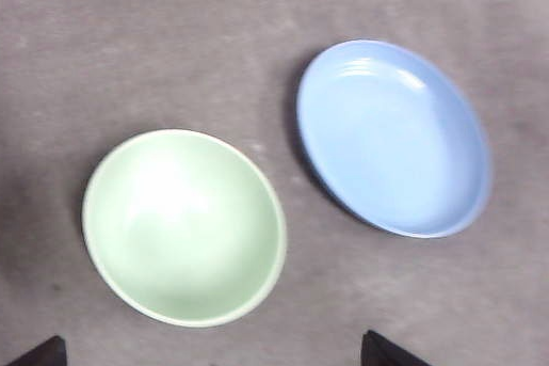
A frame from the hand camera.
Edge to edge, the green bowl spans 14 centimetres.
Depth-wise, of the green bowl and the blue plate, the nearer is the green bowl.
